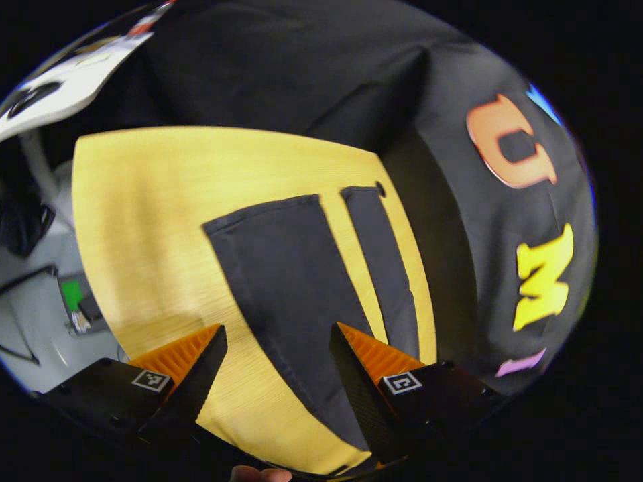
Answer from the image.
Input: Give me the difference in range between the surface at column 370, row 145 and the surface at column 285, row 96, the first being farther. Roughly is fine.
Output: Depth difference is 12 cm.
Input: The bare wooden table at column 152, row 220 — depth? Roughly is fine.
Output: Roughly 15 cm from the viewpoint.
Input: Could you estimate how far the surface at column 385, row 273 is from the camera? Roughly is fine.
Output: Approximately 41 cm.
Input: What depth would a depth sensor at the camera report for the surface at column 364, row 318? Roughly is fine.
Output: About 33 cm.
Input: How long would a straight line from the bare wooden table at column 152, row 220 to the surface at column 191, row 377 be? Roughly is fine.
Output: It comes to 16 cm.
